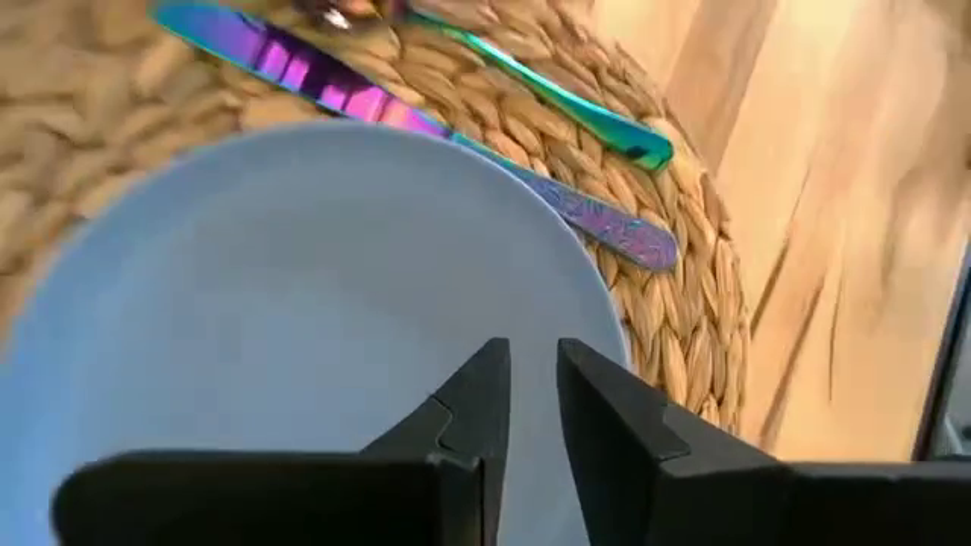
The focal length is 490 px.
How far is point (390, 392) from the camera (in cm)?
19.4
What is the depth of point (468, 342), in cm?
20.0
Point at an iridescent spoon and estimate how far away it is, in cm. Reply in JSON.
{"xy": [653, 146], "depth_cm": 22.9}
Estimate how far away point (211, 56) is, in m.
0.182
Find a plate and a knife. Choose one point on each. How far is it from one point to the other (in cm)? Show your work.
Plate: at (284, 288), depth: about 18.5 cm
Knife: at (228, 32), depth: about 18.2 cm
Offset across the image: about 9.8 cm
Depth offset = 18.5 - 18.2 = 0.3 cm
Distance = sqrt(offset across the image^2 + depth offset^2) = sqrt(9.8^2 + 0.3^2) = 9.8 cm
